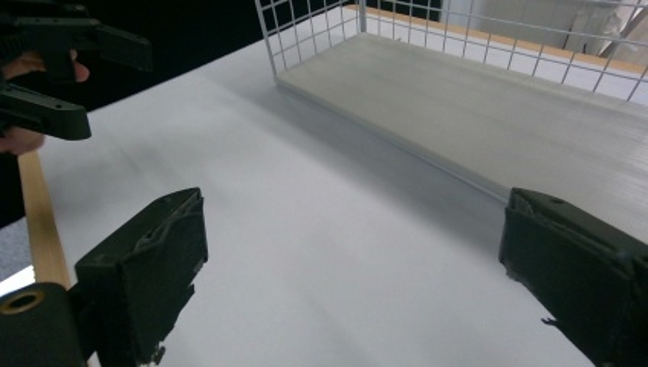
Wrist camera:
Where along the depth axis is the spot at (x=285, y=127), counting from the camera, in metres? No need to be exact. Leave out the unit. 0.34
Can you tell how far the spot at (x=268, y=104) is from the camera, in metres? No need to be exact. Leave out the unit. 0.38
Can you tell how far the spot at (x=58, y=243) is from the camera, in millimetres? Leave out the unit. 273
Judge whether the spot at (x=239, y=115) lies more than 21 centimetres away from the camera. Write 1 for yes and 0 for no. 1
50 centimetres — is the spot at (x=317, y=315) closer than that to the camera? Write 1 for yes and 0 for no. 1
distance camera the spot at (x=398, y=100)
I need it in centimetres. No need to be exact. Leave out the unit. 32
